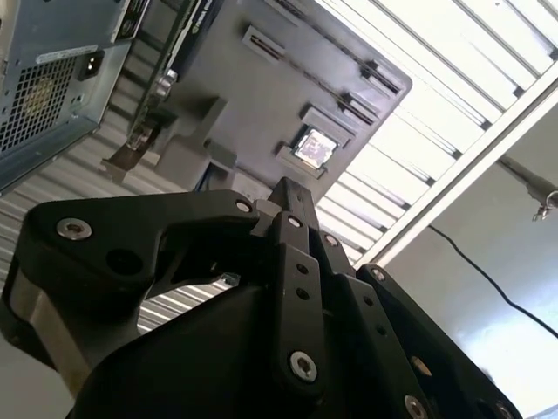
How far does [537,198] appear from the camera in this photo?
50.2 centimetres

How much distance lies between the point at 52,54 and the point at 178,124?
0.154 meters

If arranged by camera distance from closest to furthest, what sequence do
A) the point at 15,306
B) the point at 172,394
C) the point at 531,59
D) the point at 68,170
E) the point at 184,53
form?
1. the point at 172,394
2. the point at 15,306
3. the point at 184,53
4. the point at 531,59
5. the point at 68,170

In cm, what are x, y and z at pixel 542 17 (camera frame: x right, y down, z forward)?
(23.4, -16.9, 30.3)

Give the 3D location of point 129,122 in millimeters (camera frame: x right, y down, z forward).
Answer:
(-155, -90, 357)

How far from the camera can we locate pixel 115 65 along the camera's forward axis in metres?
0.319

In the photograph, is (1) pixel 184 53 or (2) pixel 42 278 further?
(1) pixel 184 53

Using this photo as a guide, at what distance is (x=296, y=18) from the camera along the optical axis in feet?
0.957

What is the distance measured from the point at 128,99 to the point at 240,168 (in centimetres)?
13.1

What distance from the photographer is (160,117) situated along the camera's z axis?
33.0cm

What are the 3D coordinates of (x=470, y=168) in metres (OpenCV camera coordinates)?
(0.212, -0.044, 0.378)

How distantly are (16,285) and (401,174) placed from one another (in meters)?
0.370

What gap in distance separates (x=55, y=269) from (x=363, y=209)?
372mm

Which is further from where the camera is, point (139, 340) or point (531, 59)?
point (531, 59)

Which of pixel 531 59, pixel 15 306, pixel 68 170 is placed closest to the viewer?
pixel 15 306

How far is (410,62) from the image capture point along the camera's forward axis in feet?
1.060

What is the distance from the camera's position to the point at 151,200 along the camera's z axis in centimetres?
9.2

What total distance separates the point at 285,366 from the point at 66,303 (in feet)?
0.147

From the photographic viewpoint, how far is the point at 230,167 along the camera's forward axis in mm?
337

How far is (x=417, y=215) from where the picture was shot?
0.414m

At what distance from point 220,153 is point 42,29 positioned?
18.5cm

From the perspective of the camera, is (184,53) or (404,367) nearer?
(404,367)

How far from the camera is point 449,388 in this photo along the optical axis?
8.0 centimetres
